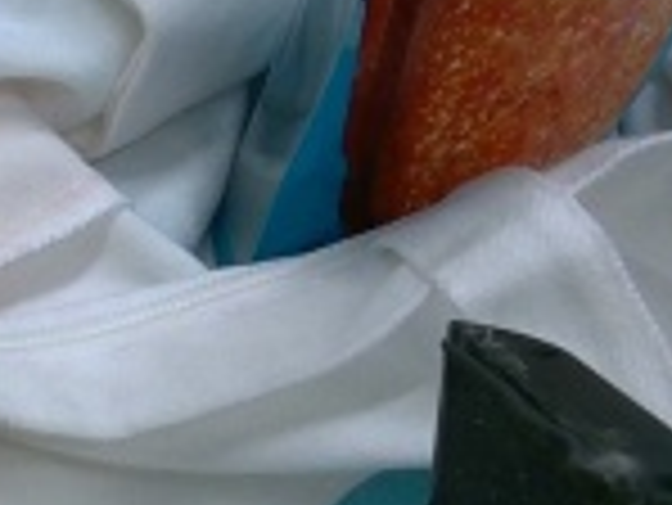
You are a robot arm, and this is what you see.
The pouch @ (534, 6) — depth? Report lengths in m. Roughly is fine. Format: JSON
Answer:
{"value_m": 0.17}
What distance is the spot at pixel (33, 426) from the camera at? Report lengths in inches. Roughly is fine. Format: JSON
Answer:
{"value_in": 6}
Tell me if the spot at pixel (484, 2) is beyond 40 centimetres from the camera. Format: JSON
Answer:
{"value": false}
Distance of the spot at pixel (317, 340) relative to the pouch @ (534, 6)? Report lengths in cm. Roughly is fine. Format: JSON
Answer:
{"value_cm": 6}
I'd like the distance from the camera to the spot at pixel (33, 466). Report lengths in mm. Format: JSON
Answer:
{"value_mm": 148}
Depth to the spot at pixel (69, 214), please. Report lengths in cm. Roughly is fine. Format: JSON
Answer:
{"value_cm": 17}
